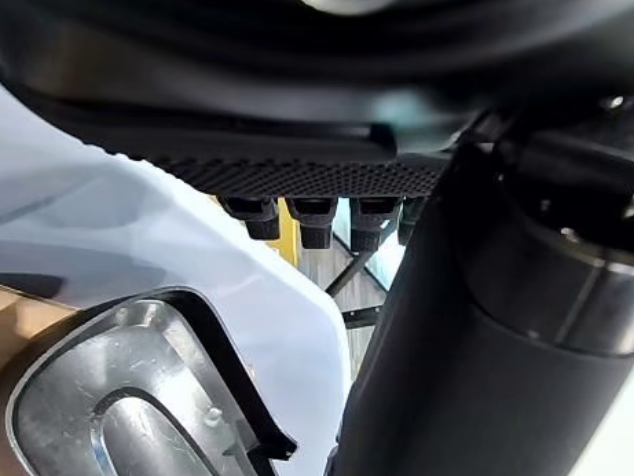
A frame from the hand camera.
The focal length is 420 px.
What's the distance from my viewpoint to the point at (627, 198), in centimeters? About 5.0 centimeters
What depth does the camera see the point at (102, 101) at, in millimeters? About 60 millimeters
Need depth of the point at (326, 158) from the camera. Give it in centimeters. About 6.5 centimeters
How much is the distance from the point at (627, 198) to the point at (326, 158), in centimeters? About 4.1 centimeters
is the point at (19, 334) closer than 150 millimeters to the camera No
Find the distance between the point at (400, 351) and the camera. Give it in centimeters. About 6.3 centimeters
